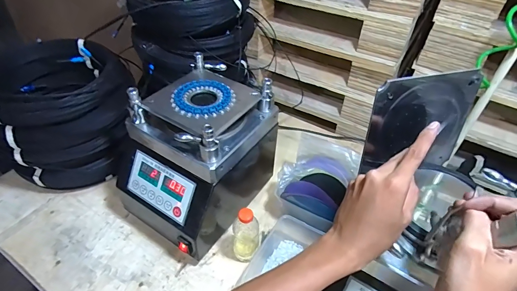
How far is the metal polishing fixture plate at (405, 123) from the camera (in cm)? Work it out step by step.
Endpoints: (358, 172), (480, 70)
Physical size ≈ 23.3 cm
Size in pixels = √((480 − 358)² + (172 − 70)²) = 159 px
Focal length ≈ 310 px
Distance = focal length × physical size / size in pixels = 310 × 23.3 / 159 = 45.4 cm
